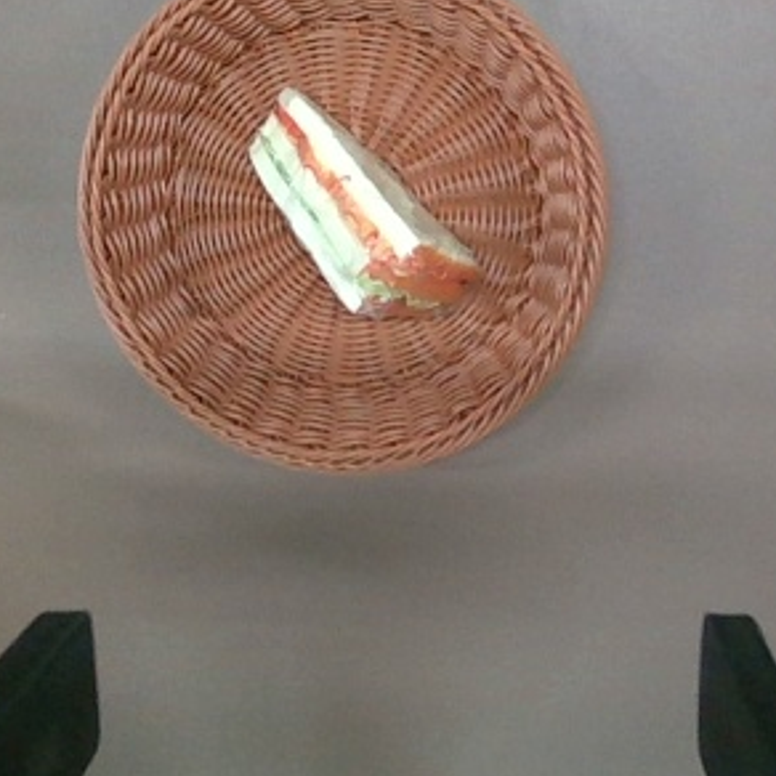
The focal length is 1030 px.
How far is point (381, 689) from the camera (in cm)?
67.1
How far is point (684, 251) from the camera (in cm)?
61.9
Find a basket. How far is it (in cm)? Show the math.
Position in the image: (171, 288)
Edge pixels: (81, 205), (607, 205)
Apparent span = 607 - 81 = 526 px
Actual span ≈ 28.9 cm
Depth = focal length × actual span / apparent span = 1030 × 28.9 / 526 = 56.6 cm
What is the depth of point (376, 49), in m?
0.591
